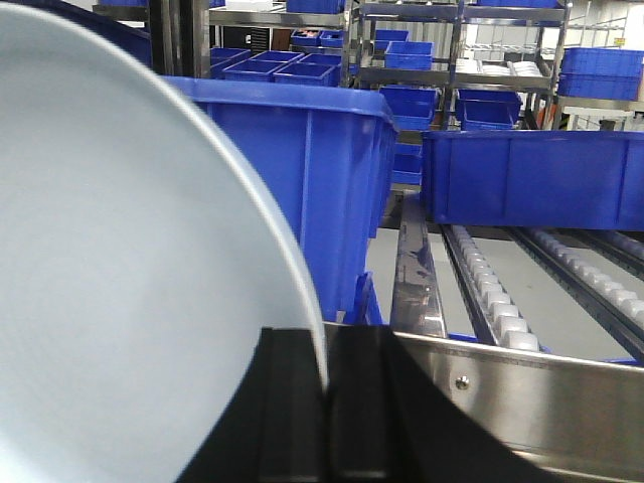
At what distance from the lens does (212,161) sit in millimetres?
126

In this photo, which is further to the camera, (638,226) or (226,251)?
(638,226)

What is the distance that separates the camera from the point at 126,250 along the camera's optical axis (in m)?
0.14

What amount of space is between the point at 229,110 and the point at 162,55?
694 millimetres

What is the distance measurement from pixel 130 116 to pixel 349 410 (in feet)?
0.29

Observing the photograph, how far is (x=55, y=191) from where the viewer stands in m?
0.14

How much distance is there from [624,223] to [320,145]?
2.410 feet

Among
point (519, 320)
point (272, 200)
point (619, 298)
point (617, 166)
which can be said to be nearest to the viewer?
point (272, 200)

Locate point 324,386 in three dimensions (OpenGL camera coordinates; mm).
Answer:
(1, -31, -94)

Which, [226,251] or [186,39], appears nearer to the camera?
[226,251]

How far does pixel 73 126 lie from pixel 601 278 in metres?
0.62

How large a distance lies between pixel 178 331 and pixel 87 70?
0.07 metres

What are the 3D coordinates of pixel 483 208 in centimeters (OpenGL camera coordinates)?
(30.0, 2.9, -92.1)

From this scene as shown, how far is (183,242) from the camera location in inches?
5.25

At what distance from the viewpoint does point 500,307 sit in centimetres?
45.9

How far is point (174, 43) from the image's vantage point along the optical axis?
937 millimetres

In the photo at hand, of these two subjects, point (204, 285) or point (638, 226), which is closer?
point (204, 285)

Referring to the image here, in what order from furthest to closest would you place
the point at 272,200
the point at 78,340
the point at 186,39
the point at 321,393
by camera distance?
the point at 186,39 → the point at 78,340 → the point at 272,200 → the point at 321,393

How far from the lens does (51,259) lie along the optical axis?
0.480 ft

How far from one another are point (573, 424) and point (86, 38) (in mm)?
338

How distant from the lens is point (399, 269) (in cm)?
48.9

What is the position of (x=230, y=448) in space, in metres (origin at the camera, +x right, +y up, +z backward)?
(-0.013, -0.033, -0.074)

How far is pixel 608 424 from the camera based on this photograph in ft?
1.03
